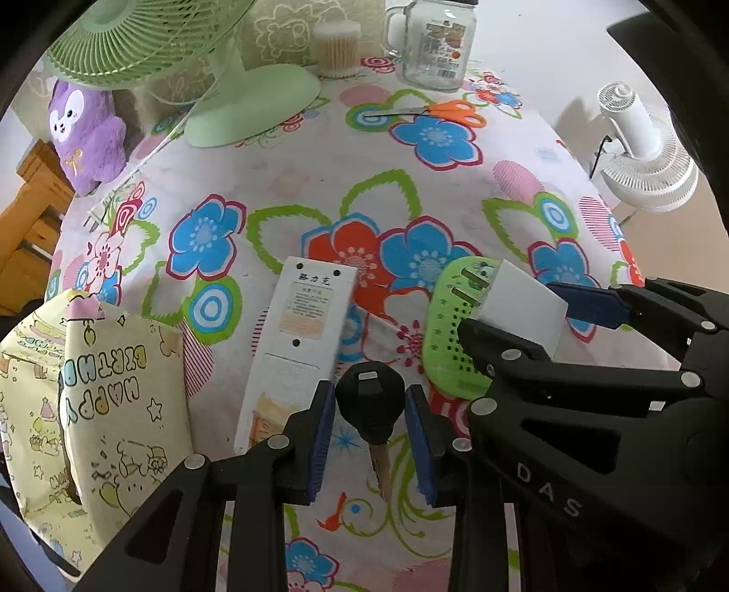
depth at the green desk fan at column 255, row 105: 8.5 inches.
the black-headed key at column 372, row 410-pixel column 505, row 371 closer to camera: Pixel column 505, row 371.
camera-to-pixel column 224, row 307 distance: 6.8 inches.
pixel column 449, row 348 range from camera: 6.3 inches.
